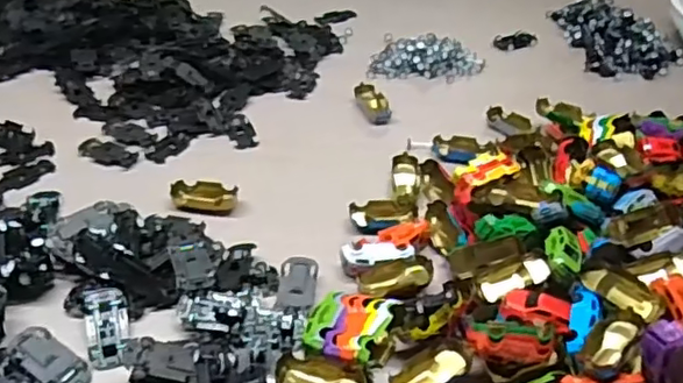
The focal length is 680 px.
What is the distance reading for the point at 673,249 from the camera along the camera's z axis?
58.0cm

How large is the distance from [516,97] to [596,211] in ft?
0.869

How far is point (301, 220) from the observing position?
64.0 cm

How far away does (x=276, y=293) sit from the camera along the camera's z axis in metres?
0.563

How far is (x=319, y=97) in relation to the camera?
2.723ft

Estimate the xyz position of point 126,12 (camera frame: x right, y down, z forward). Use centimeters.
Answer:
(-28.5, -23.7, 89.8)

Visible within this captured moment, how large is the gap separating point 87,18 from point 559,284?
68.1cm

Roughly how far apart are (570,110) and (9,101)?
2.102 ft

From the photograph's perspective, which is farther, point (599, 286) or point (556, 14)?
point (556, 14)

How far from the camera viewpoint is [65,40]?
85.5 centimetres

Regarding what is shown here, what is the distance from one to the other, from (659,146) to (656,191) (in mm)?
67

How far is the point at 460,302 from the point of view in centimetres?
53.6

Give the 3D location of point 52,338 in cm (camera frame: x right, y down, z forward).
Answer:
(-21.8, 11.1, 51.3)

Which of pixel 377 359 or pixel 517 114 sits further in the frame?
pixel 517 114

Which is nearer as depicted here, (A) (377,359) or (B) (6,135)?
(A) (377,359)

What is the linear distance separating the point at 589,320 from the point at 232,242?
0.998ft

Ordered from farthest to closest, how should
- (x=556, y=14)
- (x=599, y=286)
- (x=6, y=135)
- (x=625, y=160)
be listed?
(x=556, y=14) → (x=6, y=135) → (x=625, y=160) → (x=599, y=286)

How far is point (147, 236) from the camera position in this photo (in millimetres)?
587

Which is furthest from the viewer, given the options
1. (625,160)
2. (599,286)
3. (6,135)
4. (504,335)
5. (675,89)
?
(675,89)

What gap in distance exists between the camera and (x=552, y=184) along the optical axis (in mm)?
622

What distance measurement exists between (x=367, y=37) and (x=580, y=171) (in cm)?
41.5

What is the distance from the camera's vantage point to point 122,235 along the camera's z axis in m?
0.579

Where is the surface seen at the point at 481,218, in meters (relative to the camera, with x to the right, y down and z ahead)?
(0.124, 0.024, 0.601)
